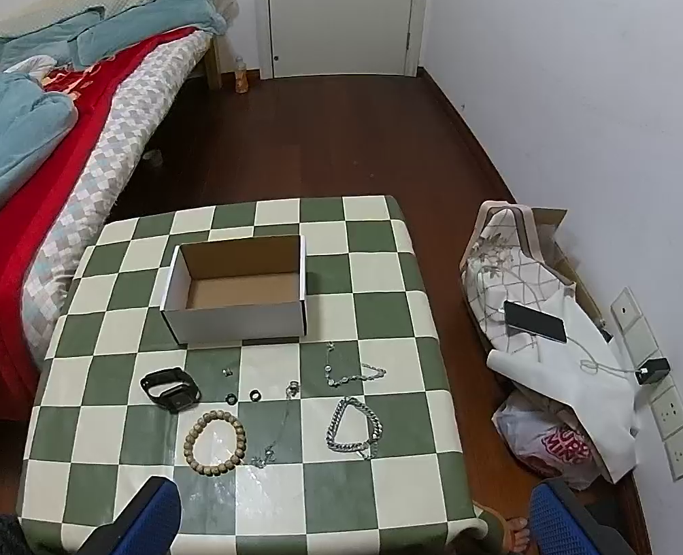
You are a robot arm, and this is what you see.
Q1. i need the depth for pixel 626,502
Tell me briefly.
A1. It's 694 mm away.

Q2. Is pixel 145,137 or is pixel 74,457 the farther one from the camera? Tell me briefly.
A2. Pixel 145,137 is farther.

Q3. Is the distance from the camera to pixel 427,342 smaller than the distance from the camera to pixel 624,354?
A3. yes

Q4. please estimate depth for pixel 365,536
Tell me briefly.
A4. 364 mm from the camera.

Q5. Depth to pixel 569,304, please. Tell me briefly.
A5. Pixel 569,304 sits about 904 mm away.

Q6. Find the distance between pixel 626,502 and pixel 427,342. Tell me briefly.
A6. Looks like 701 mm.

